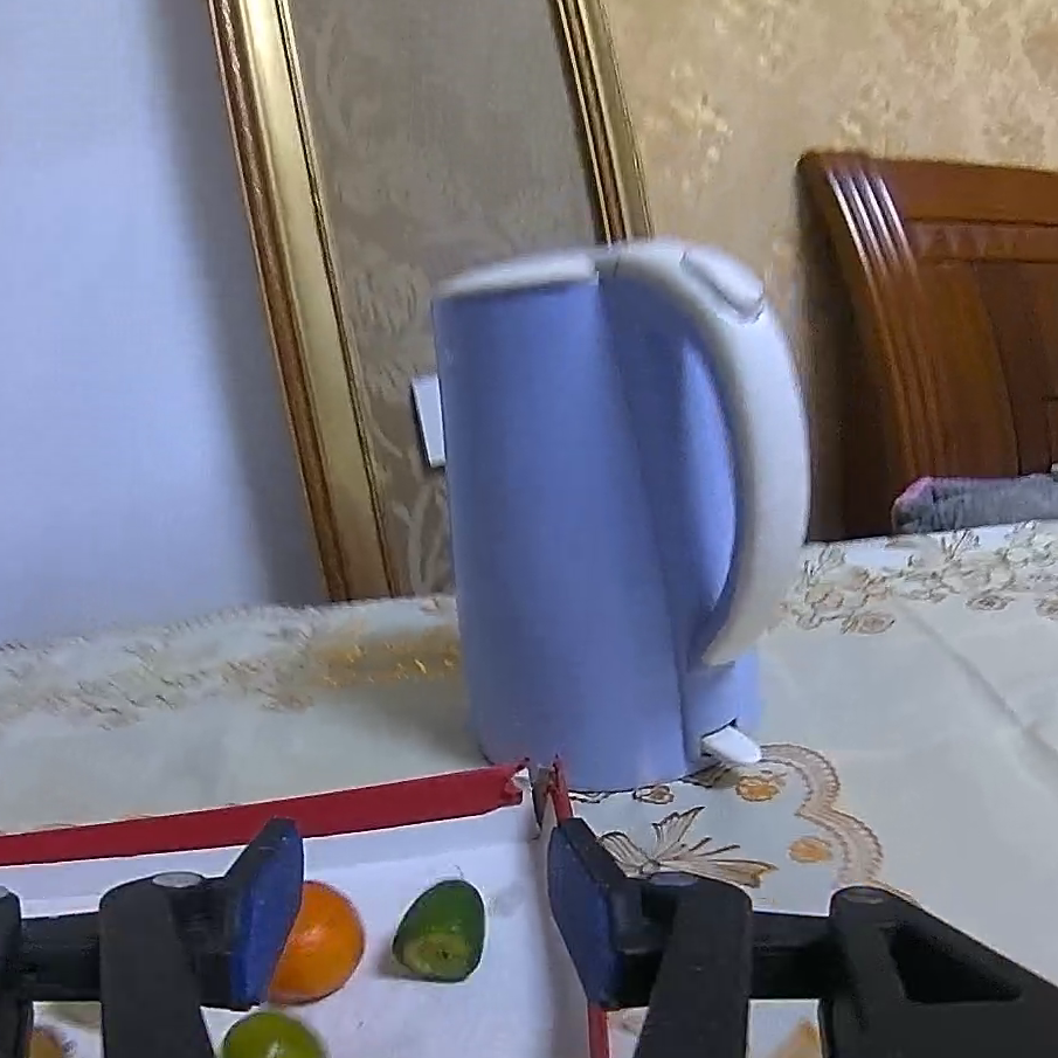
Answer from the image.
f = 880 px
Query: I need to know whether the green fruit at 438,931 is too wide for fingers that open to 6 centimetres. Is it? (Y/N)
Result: N.
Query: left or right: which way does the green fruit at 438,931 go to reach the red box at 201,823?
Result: left
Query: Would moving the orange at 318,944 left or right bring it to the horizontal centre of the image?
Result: right
